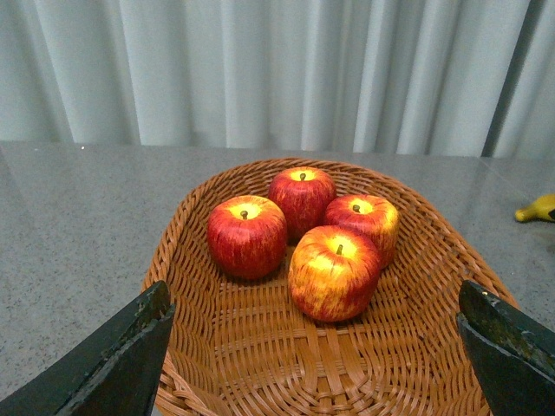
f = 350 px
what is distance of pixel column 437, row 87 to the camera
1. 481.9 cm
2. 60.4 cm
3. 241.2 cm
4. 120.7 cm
2
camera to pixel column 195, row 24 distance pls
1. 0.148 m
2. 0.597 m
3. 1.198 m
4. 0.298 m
2
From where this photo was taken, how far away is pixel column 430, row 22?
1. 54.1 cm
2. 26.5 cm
1
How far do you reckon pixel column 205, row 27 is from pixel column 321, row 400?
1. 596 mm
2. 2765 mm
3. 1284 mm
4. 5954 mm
1
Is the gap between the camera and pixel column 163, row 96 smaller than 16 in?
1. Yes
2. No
2
